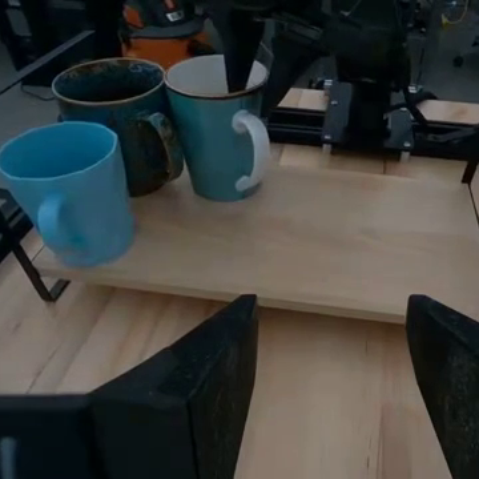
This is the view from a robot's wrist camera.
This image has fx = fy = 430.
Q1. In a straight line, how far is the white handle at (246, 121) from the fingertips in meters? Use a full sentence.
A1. The white handle at (246, 121) lies roughly 0.290 m from the fingertips.

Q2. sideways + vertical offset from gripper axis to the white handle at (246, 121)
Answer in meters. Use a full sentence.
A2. The in-plane displacement from the gripper axis to the white handle at (246, 121) amounts to 0.057 m left and 0.028 m up.

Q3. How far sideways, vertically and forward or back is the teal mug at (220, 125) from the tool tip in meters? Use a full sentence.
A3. The hand-frame displacement from the fingertips to the teal mug at (220, 125) is 0.082 m left, 0.025 m up and 0.290 m forward.

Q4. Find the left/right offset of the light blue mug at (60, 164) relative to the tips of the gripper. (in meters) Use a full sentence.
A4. Laterally, the light blue mug at (60, 164) lies away from the gripper tips by 0.215 m left.

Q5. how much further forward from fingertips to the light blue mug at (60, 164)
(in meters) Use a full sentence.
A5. Only counting the approach direction, the light blue mug at (60, 164) is forward of the fingertip plane by 0.266 m.

